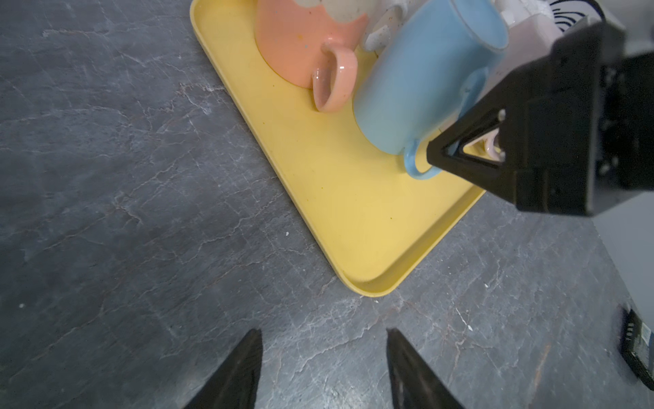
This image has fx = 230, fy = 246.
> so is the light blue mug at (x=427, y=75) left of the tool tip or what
no
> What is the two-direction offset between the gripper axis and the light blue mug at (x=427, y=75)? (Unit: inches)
right: 2.9 inches, up: 3.7 inches
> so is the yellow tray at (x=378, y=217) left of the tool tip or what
no
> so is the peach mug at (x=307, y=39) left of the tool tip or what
yes
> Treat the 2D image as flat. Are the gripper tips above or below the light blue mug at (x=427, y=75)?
below
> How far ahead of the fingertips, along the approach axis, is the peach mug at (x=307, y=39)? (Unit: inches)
5.9 inches
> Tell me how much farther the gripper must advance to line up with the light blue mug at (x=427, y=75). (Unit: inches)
4.7 inches
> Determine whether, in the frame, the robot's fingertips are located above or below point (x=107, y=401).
above
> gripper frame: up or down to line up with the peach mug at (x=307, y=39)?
up
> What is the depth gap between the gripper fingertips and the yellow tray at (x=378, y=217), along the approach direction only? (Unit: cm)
11.6 centimetres
